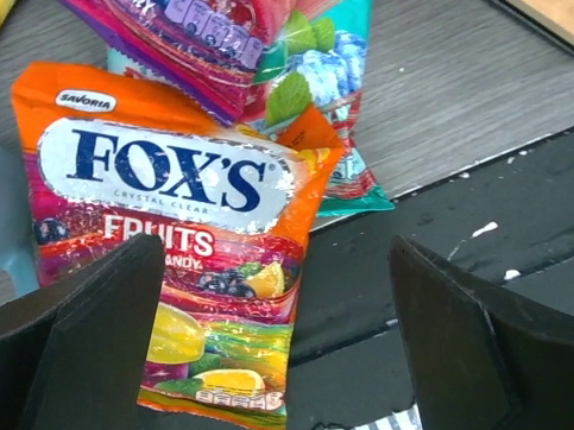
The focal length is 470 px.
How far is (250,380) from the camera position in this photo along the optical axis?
214 millimetres

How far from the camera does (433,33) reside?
222 millimetres

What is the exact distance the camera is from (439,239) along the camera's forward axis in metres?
0.235

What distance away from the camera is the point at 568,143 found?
0.748ft

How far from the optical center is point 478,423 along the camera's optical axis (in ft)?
0.284

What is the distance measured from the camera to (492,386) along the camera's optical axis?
8.1 cm

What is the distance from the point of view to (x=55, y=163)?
0.583 feet

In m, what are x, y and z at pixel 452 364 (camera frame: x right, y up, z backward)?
(0.035, -0.031, -0.099)

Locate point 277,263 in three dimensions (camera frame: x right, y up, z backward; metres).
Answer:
(-0.004, -0.019, -0.187)

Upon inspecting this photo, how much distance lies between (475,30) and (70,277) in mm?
209

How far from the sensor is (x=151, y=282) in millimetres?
139

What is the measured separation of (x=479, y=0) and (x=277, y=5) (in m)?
0.109

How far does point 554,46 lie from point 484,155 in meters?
0.062

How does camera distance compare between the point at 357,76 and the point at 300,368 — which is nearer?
the point at 357,76

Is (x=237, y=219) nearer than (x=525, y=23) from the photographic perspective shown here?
Yes

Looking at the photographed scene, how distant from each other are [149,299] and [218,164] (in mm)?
59

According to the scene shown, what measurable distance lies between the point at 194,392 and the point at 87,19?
0.166 m

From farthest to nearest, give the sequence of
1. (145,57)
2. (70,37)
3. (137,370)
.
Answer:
(70,37) → (145,57) → (137,370)

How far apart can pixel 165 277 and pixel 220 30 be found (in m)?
0.100

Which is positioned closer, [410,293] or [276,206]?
[410,293]

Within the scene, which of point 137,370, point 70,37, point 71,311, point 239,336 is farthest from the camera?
point 70,37

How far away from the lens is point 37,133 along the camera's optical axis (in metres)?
0.177

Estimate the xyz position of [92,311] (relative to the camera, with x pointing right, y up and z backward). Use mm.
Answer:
(-40, -20, -95)
